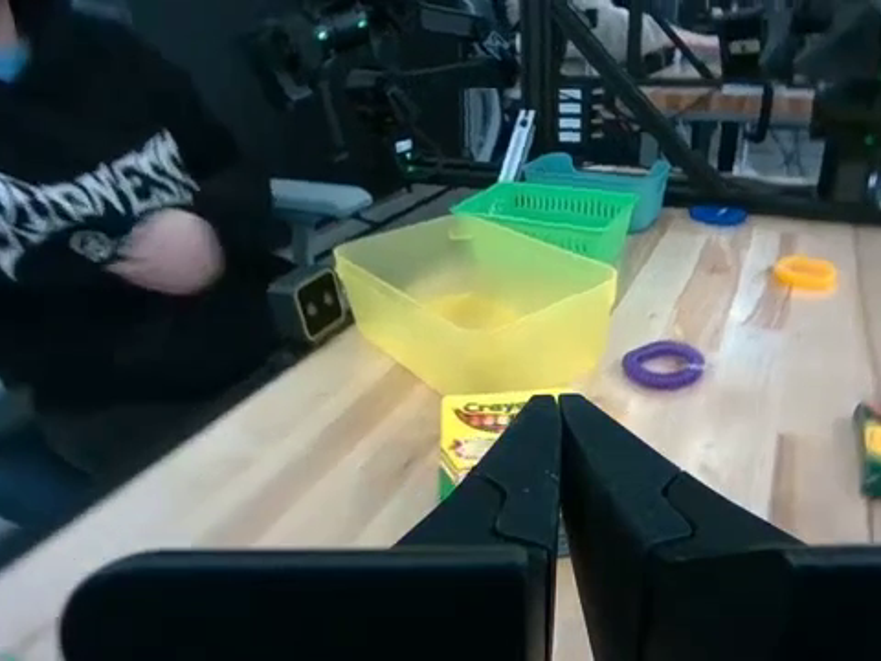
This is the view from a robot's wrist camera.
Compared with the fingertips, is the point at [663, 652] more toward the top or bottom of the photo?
bottom
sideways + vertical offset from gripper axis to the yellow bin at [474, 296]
left by 1.7 in and down by 4.0 in
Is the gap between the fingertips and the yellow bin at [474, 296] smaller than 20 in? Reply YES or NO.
YES
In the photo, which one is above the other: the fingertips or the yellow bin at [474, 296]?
the yellow bin at [474, 296]
